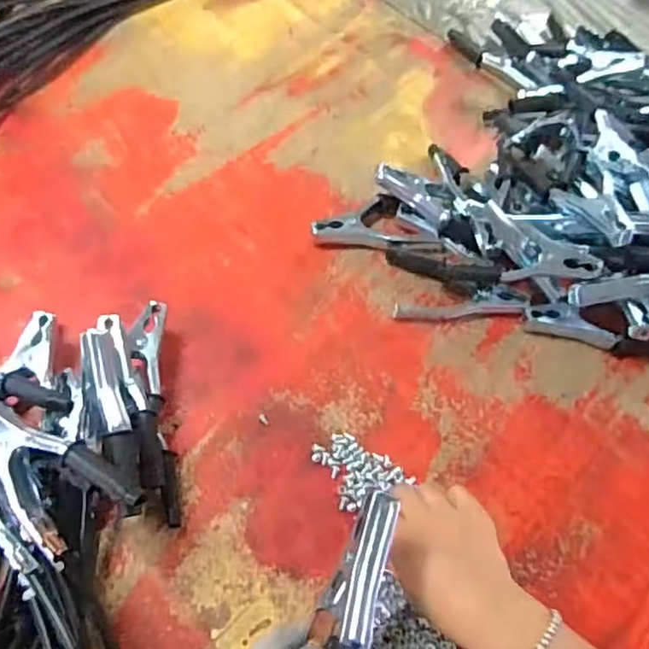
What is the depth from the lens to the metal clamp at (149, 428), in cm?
52.8
